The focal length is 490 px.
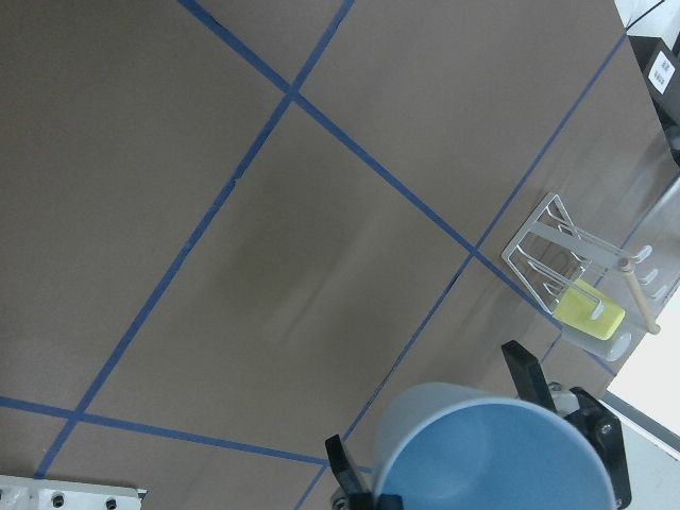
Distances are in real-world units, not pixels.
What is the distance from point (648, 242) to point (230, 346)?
944 millimetres

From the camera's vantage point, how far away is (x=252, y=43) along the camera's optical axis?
45.0 centimetres

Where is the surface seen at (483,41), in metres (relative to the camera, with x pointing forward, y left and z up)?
(0.595, -0.173, 0.260)

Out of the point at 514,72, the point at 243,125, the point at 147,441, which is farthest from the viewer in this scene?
the point at 514,72

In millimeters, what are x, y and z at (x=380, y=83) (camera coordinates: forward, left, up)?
(541, -44, 191)

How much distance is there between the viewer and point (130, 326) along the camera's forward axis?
0.496m

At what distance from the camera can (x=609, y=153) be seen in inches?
33.10

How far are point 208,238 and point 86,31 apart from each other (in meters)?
0.208

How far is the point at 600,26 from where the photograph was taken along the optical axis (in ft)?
2.287

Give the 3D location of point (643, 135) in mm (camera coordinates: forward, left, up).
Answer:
(878, -539, 218)

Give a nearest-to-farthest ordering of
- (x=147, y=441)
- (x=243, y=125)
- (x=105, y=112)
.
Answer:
(x=105, y=112) → (x=243, y=125) → (x=147, y=441)

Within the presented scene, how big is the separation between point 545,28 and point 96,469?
759 mm

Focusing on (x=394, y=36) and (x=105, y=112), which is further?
(x=394, y=36)

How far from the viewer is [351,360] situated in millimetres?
697

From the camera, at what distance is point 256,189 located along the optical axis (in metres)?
0.511

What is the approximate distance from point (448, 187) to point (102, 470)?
53.8cm

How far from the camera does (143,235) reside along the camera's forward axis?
1.531 feet

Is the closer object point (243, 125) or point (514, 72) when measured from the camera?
point (243, 125)

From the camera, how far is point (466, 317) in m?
0.808

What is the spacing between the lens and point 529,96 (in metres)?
0.678

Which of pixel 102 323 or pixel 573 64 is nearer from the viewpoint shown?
pixel 102 323

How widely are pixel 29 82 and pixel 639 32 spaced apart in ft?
3.270

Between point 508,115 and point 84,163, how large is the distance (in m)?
0.522
